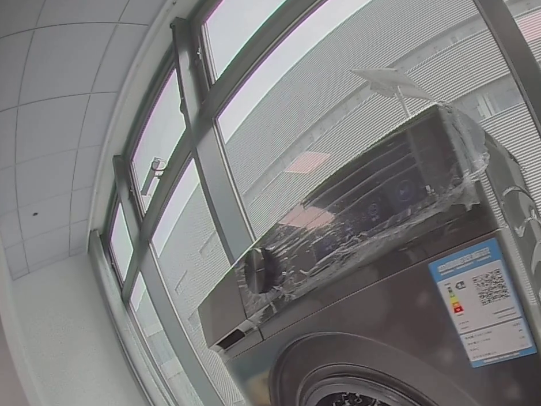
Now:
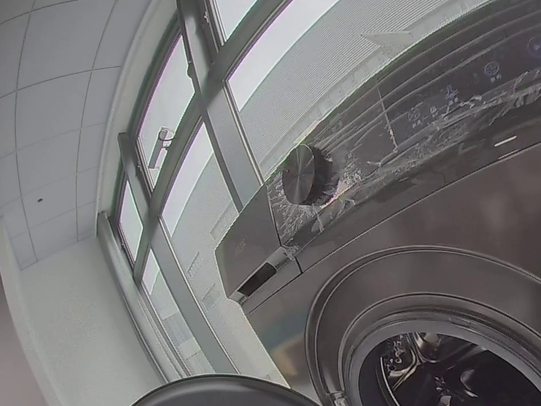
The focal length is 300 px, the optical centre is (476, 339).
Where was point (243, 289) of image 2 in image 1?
[220, 344]
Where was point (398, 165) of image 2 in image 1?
[320, 276]
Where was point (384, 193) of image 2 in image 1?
[314, 293]
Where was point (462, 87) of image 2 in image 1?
[356, 222]
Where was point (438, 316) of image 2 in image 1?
[363, 382]
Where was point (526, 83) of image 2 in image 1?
[395, 223]
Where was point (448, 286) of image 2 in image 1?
[365, 361]
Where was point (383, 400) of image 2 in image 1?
out of view
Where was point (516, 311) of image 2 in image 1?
[413, 383]
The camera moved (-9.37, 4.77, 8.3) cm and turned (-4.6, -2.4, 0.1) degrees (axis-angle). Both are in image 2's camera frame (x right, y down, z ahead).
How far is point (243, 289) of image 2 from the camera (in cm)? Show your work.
Same point in image 1: (220, 344)
Lens distortion: too large to triangulate
Depth ≈ 37.3 cm
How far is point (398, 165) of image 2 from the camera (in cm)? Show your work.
Same point in image 1: (320, 276)
Lens distortion: too large to triangulate
Depth ≈ 21.6 cm
